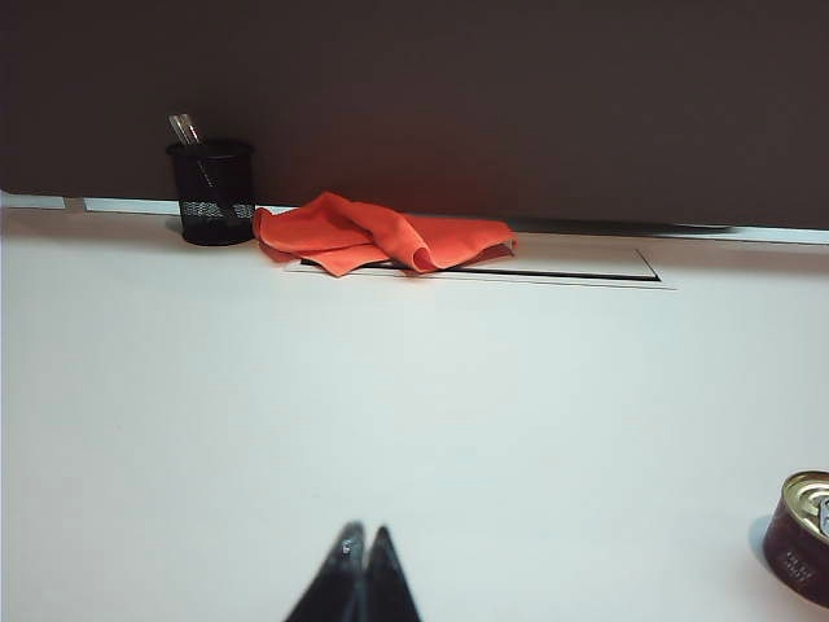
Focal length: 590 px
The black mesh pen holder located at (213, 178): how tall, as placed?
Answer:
3.8 inches
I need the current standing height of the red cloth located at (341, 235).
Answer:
1.5 inches
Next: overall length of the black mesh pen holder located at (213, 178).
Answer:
4.6 inches
